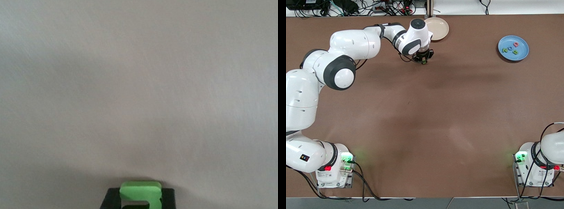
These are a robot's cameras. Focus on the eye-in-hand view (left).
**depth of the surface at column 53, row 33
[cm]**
around 16 centimeters

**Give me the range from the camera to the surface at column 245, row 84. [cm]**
around 16 centimeters

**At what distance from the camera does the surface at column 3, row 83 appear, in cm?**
around 16 centimeters

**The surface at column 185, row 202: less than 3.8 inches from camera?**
no

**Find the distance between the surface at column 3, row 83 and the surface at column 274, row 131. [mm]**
around 163 millimeters

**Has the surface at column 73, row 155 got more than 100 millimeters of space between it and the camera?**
yes

